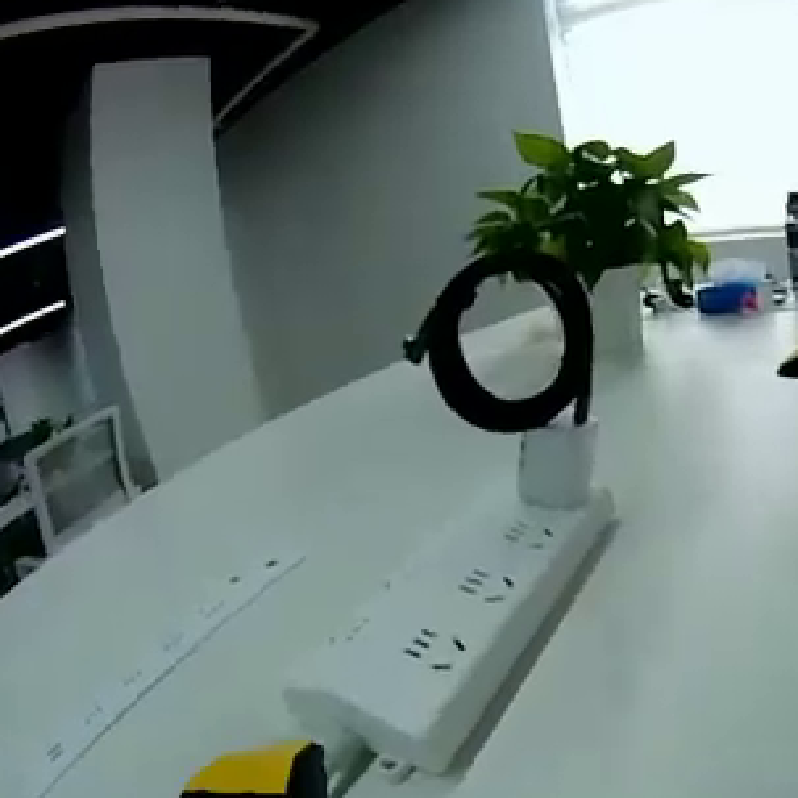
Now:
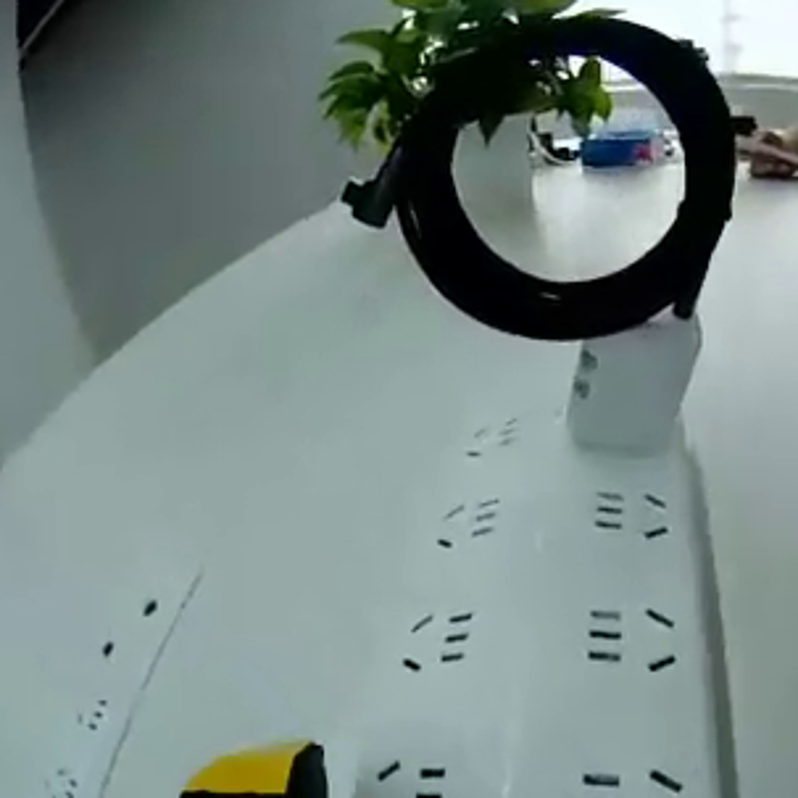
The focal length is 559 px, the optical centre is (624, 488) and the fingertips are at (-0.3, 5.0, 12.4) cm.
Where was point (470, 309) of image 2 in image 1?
[463, 416]
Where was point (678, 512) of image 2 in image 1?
[561, 539]
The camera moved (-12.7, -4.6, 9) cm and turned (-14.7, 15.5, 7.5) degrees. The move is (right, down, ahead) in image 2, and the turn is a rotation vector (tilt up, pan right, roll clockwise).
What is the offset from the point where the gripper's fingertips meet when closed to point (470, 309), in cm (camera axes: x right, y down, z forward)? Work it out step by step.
Match in image 1: (463, 416)
Lens distortion: small
Corrected for the turn = (463, 416) rotated by (14.7, -15.5, -7.5) degrees = (240, 279)
Parallax in x = 240 - 470 = -230 px
Pixels from centre = 240 - 624 = -384 px
Depth = (focal length * move right - pixels from centre * move ahead) / parallax = (559 * (-12.7) - (-384) * 9) / (-230) = (-7099.3 - (-3456)) / (-230) = -3643.3 / (-230) = 15.8 cm
Right of the camera ≈ -4.6 cm
Down from the camera ≈ -5.4 cm
From the fingertips = (right, down, depth) - fingertips = (-4.6, -5.4, 15.8) - (-0.3, 5.0, 12.4) = (-4.3, -10.4, 3.4) cm
Would closing now pinch that exact spot? no
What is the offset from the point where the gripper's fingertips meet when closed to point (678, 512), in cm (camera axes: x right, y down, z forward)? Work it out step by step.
Match in image 1: (561, 539)
Lens distortion: small
Corrected for the turn = (561, 539) rotated by (14.7, -15.5, -7.5) degrees = (396, 412)
Parallax in x = 396 - 678 = -282 px
Pixels from centre = 396 - 624 = -228 px
Depth = (focal length * move right - pixels from centre * move ahead) / parallax = (559 * (-12.7) - (-228) * 9) / (-282) = (-7099.3 - (-2052)) / (-282) = -5047.3 / (-282) = 17.9 cm
Right of the camera = (x - centre x) * depth / focal length = (678 - 624) * 17.9 / 559 = 1.7 cm
Down from the camera = (y - centre y) * depth / focal length = (512 - 488) * 17.9 / 559 = 0.8 cm
From the fingertips = (right, down, depth) - fingertips = (1.7, 0.8, 17.9) - (-0.3, 5.0, 12.4) = (2.0, -4.2, 5.5) cm
Would closing now pinch that exact spot? no
